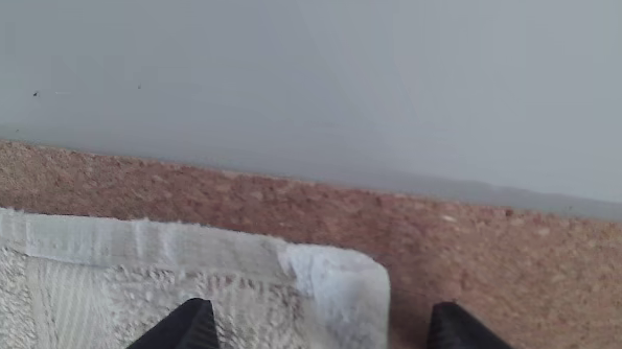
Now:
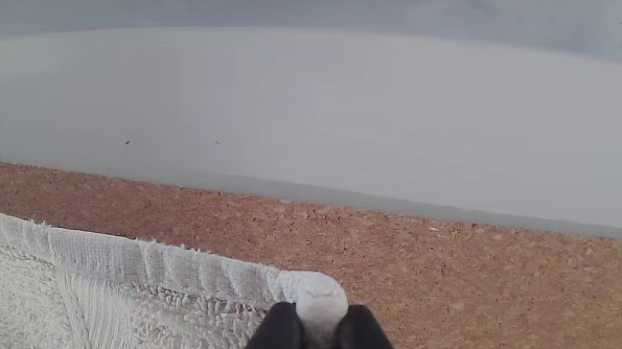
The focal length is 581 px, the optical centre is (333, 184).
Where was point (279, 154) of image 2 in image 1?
[223, 103]
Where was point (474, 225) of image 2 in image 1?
[508, 213]
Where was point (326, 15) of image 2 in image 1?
out of view
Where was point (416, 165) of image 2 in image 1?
[424, 119]
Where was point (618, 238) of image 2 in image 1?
out of view
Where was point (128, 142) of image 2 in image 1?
[35, 96]
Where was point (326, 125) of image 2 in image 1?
[289, 59]
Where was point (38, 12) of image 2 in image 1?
out of view
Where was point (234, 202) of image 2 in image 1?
[162, 176]
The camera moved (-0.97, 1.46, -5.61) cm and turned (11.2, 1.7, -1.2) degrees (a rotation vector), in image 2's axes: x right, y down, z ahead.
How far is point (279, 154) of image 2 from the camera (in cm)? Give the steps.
Match in image 1: (223, 103)
Lens distortion: small
Without the rotation = (223, 103) rotated by (-11.2, -1.7, 1.2) degrees = (207, 215)
Shift in x = 207 − 279 = -72 px
Pixels from centre = 207 − 333 = -126 px
Depth = (focal length × move right − pixels from centre × move ahead) / shift = (581 × (-0.97) − (-126) × (-5.61)) / (-72) = (-563.57 − 706.86) / (-72) = -1270.43 / (-72) = 17.6 cm
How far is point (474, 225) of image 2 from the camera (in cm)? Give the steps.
Match in image 1: (508, 213)
Lens distortion: too large to triangulate
Depth by eye ≈ 15.6 cm
